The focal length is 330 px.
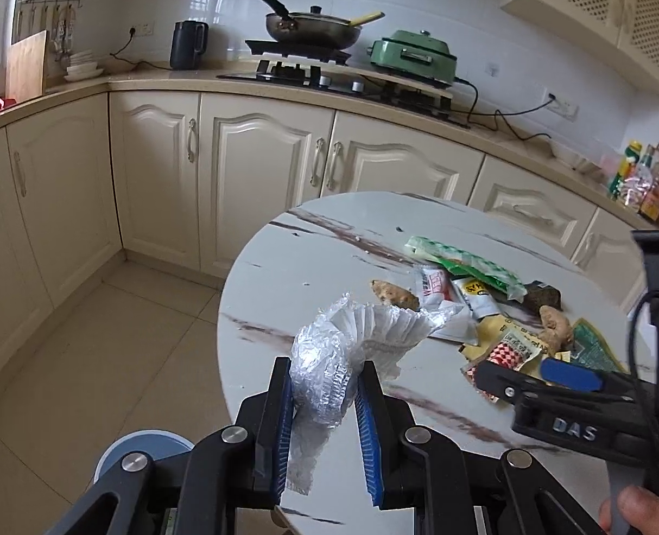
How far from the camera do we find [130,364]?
1033mm

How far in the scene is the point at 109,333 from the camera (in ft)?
3.648

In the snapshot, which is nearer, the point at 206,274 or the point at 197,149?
the point at 197,149

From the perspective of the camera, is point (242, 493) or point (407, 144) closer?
point (242, 493)

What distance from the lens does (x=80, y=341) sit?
104.0 cm

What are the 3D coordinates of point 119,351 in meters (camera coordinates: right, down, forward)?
(-0.751, 0.292, 1.062)

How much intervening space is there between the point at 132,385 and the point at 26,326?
1.539ft

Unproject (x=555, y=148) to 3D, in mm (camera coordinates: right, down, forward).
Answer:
(908, -488, 1132)

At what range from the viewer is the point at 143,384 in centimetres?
98.7

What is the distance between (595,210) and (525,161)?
302 mm

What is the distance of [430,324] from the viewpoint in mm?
139

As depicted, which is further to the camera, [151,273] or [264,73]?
[151,273]

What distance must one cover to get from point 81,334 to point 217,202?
2.414ft

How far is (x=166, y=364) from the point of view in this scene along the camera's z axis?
3.533 feet

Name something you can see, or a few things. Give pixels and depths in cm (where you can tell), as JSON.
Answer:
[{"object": "crumpled clear plastic wrapper", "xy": [329, 365]}, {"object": "round blue-rimmed bin", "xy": [144, 445], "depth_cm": 65.2}]

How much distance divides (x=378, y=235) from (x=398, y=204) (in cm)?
13.0

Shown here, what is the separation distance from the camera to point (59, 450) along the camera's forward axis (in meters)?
0.699

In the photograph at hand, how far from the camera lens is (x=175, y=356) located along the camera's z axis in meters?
1.115
